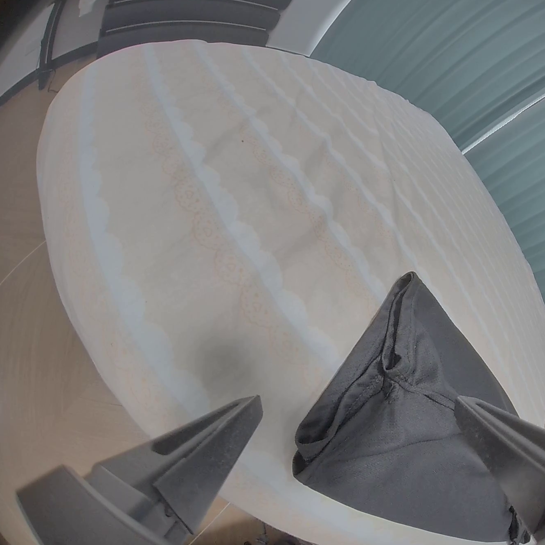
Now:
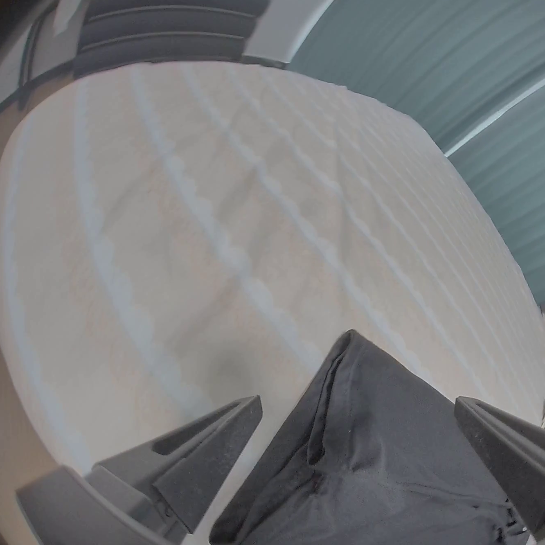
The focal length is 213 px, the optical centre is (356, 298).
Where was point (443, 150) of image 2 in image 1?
[460, 148]
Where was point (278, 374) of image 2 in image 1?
[357, 297]
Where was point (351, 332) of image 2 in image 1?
[411, 273]
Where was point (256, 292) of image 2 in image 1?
[338, 232]
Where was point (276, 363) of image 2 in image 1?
[356, 288]
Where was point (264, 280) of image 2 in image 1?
[343, 224]
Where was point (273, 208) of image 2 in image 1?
[342, 174]
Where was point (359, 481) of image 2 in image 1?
[420, 399]
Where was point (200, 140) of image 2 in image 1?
[276, 111]
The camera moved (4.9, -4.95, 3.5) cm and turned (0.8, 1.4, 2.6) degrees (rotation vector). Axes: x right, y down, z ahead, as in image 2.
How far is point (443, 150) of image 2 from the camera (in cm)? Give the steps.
In image 1: (460, 148)
Lens distortion: too large to triangulate
Estimated depth ≈ 120.1 cm
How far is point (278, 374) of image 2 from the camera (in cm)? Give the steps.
In image 1: (357, 297)
Lens distortion: small
Without the rotation = (357, 297) rotated by (-0.8, -1.4, -2.6) degrees = (352, 300)
Disparity in x = 352 − 278 = 74 px
Pixels from centre = 352 − 356 = -4 px
Depth = (focal length × move right − pixels from centre × move ahead) ÷ disparity = (213 × 4.9 − (-4) × 3.5) ÷ 74 = (1043.7 − (-14)) ÷ 74 = 1057.7 ÷ 74 = 14.3 cm
